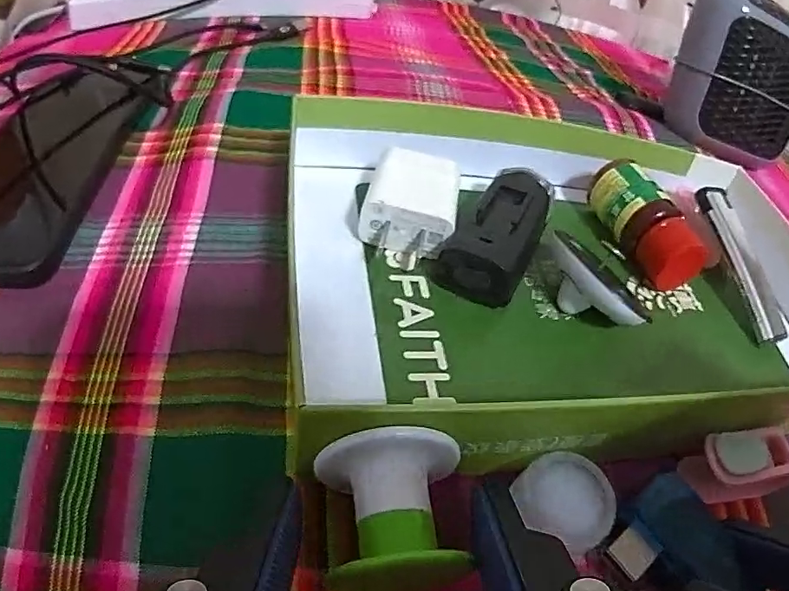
Operator: If a depth image from this camera shows near things brighter, would the white charger plug appear darker than the green-and-white spool?
Robot: Yes.
Operator: Which would a lidar pulse from the camera bounce back from later: the green-and-white spool or the white charger plug?
Robot: The white charger plug.
